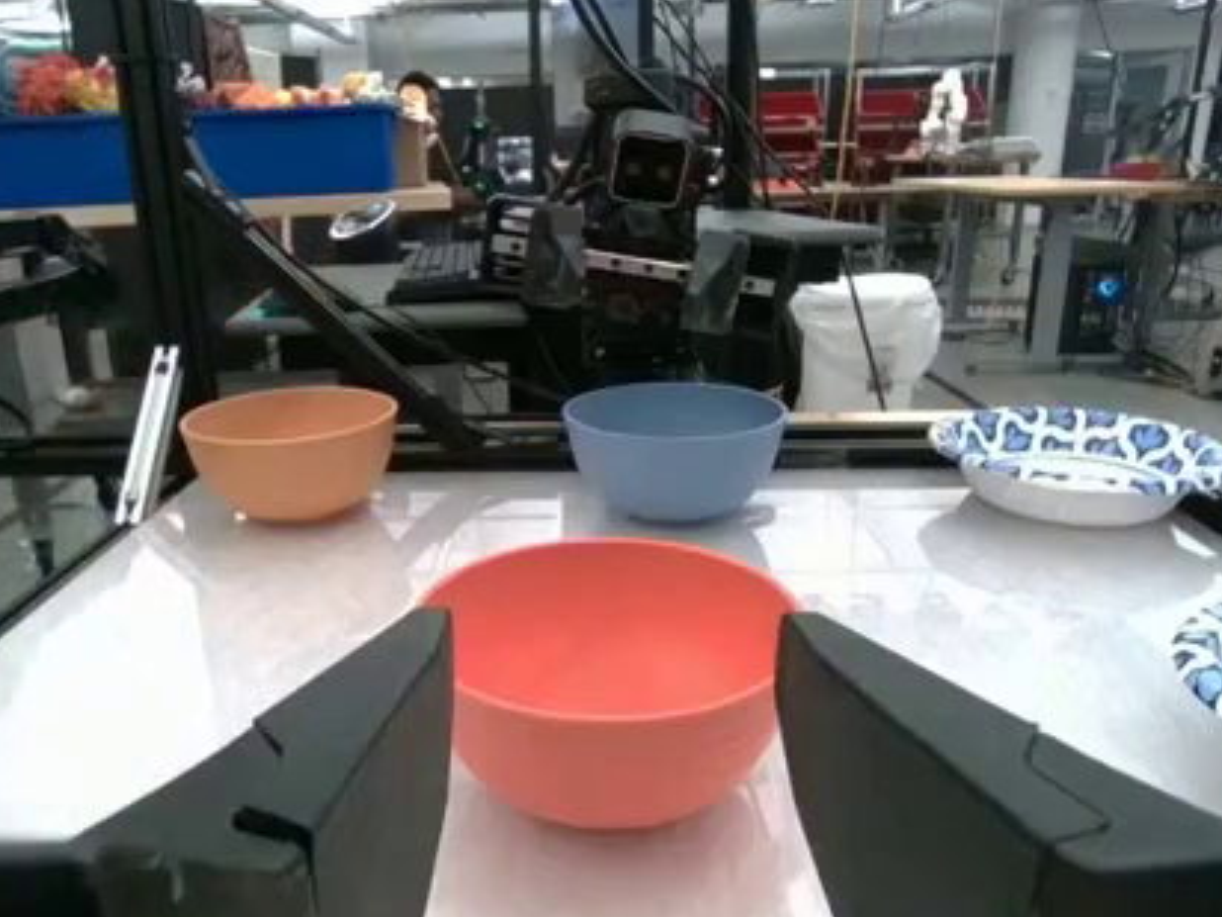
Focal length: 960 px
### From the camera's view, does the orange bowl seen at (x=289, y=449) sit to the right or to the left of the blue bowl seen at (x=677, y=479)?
left

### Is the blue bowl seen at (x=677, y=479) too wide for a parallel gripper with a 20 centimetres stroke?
no

